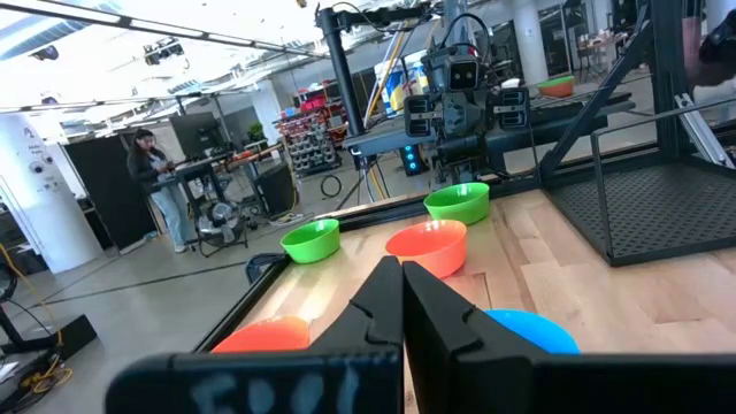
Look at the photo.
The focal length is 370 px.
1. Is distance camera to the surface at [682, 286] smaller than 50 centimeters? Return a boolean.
true
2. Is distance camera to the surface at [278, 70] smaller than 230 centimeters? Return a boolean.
false
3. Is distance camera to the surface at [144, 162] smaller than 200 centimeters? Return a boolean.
false
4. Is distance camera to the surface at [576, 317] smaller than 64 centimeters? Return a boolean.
true
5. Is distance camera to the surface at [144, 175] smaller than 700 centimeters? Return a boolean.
true
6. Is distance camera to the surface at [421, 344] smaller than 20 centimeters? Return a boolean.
true
